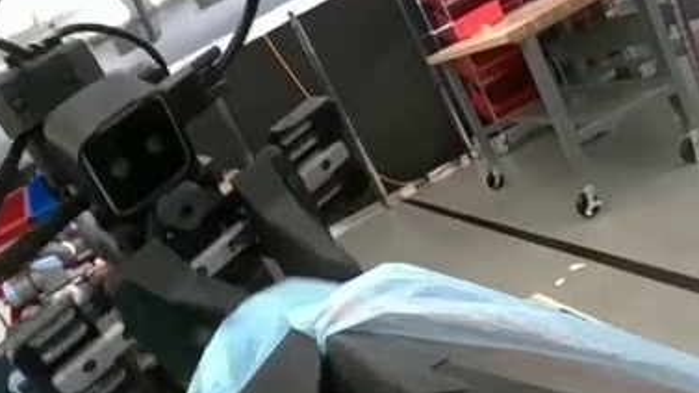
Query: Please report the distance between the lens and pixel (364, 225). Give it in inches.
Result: 189 in.
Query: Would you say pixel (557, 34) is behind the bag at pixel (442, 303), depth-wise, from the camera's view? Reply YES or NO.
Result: YES.
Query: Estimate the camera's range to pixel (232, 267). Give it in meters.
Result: 0.26 m.
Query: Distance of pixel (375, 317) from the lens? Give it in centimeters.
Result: 10 cm.
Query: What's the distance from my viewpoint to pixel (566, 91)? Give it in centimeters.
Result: 410 cm.
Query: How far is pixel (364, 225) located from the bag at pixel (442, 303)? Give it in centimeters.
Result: 471 cm.
